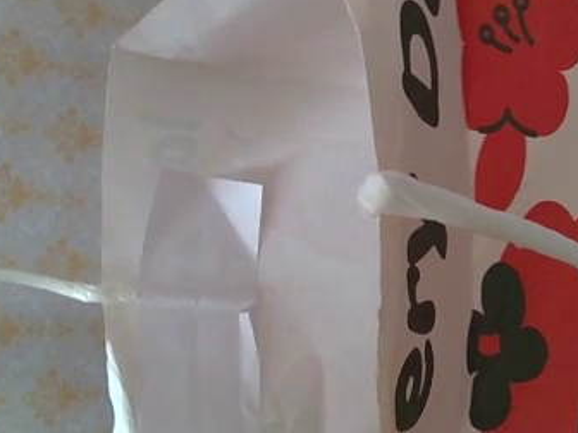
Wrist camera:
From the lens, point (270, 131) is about 19 cm away.
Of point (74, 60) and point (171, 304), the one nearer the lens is point (171, 304).
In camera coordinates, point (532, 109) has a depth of 12 cm.
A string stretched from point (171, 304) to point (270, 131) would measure 6 cm.
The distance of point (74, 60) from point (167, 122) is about 65 cm.
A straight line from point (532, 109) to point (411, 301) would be 5 cm long.
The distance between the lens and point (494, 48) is 12 cm.
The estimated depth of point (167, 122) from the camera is 19 cm.
